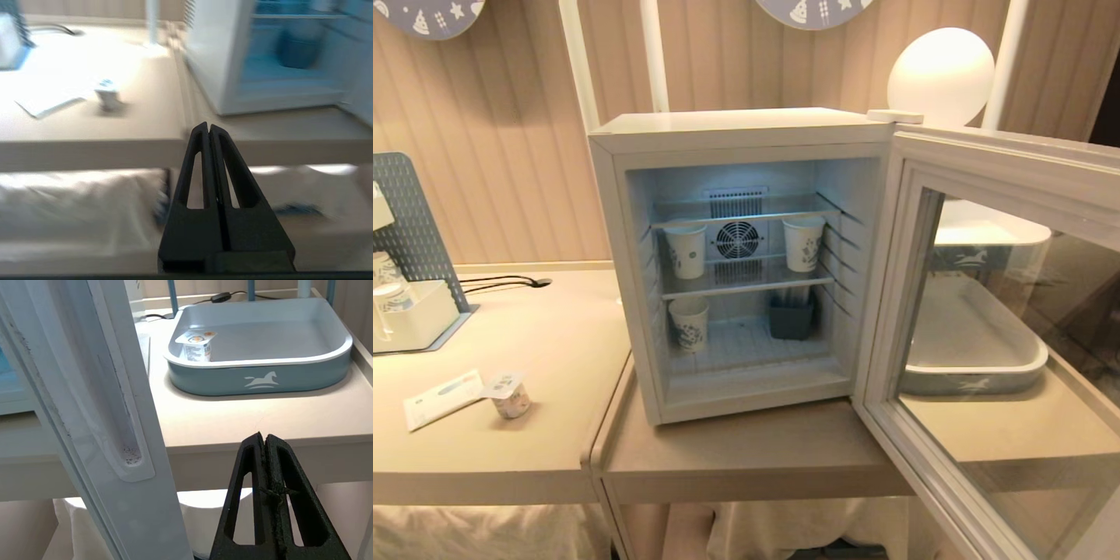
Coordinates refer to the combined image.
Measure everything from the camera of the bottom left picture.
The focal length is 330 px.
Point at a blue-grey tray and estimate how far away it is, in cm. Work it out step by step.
Pixel: (261, 376)
Edge pixels: (163, 353), (352, 340)
Apparent span = √((352 − 163)² + (353 − 340)²) = 189 px
Physical span ≈ 32.9 cm
Depth = focal length × physical span ÷ apparent span = 330 × 32.9 ÷ 189 = 57.4 cm
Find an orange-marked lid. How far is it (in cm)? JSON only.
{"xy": [197, 345], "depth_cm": 57.9}
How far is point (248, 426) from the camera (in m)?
0.490
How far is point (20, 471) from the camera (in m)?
0.494
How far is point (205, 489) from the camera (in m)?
0.523
